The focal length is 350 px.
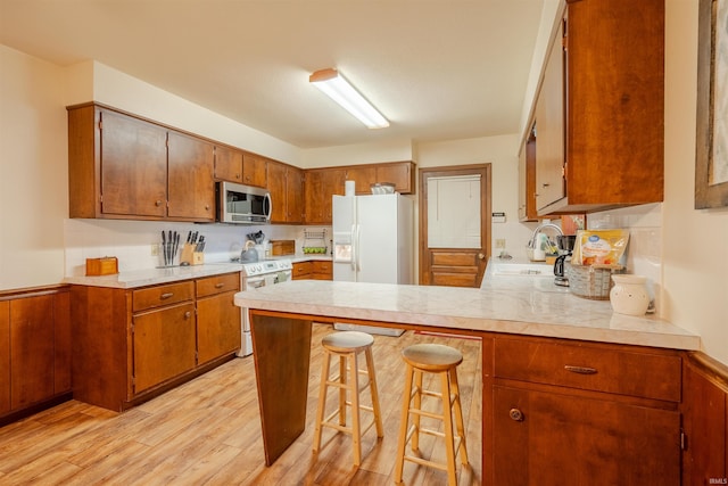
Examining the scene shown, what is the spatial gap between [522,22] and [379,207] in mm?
2396

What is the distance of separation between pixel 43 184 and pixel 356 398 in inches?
105

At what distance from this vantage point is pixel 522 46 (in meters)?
2.36

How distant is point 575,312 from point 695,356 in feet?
1.20

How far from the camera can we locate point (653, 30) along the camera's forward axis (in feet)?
4.07

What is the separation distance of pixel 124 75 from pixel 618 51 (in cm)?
321

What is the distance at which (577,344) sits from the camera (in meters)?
1.15

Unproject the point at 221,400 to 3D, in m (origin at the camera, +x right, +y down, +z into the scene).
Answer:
(-1.05, 1.16, 2.56)

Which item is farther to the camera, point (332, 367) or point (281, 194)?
point (281, 194)

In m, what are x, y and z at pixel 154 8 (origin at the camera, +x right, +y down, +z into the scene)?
(-1.18, -1.32, 1.96)

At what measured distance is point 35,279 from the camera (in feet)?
7.93

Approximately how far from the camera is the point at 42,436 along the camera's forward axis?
210cm

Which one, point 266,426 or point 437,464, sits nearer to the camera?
point 437,464

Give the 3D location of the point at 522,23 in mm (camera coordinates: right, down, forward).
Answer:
(967, -1337, 2111)

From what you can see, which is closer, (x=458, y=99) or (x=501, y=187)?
(x=458, y=99)

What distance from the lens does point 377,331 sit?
4152 millimetres

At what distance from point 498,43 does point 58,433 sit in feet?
12.4

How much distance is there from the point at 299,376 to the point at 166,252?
206 centimetres

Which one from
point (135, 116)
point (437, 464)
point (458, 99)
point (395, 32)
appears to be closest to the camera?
point (437, 464)

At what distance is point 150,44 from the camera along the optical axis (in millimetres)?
2322

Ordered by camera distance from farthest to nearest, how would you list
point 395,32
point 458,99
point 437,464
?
point 458,99 > point 395,32 > point 437,464

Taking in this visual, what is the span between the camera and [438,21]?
2.11 meters

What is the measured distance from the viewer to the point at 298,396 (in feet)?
6.81
